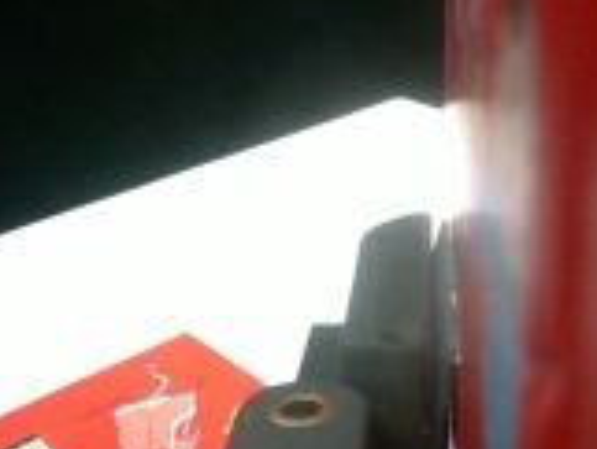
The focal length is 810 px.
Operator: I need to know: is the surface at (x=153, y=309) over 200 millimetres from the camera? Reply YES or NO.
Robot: YES
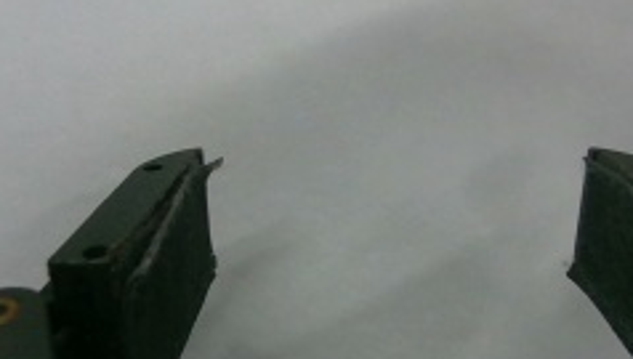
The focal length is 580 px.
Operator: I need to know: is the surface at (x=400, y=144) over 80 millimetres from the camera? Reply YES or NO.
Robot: YES
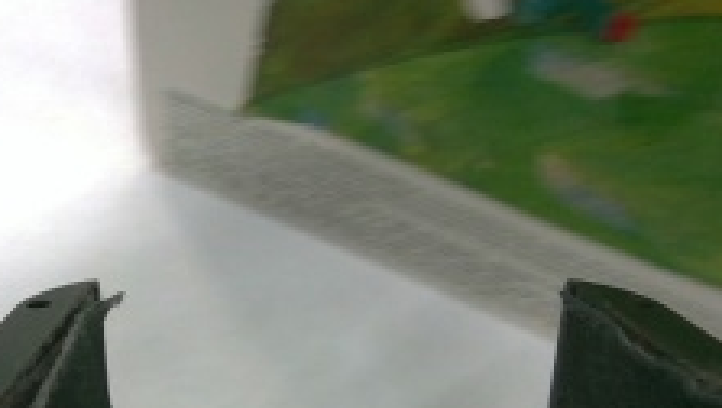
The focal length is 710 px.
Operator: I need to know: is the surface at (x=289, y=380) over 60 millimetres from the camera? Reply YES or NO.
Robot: YES
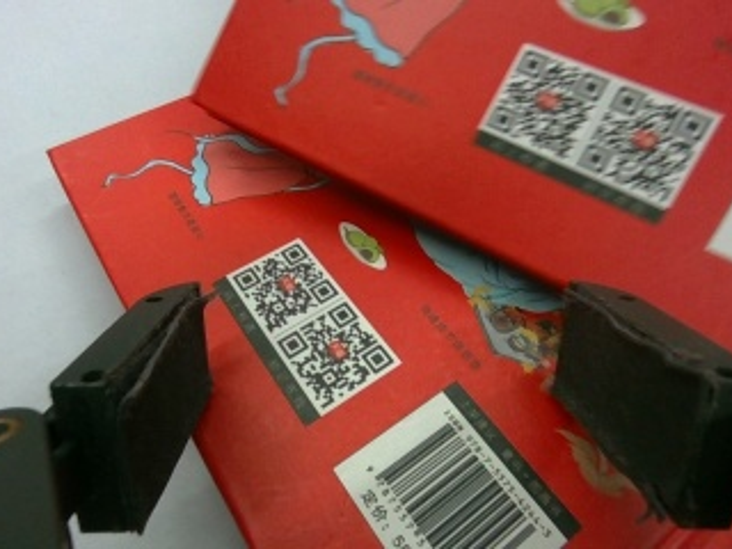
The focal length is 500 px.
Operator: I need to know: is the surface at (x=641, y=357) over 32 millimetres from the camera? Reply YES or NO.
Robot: YES
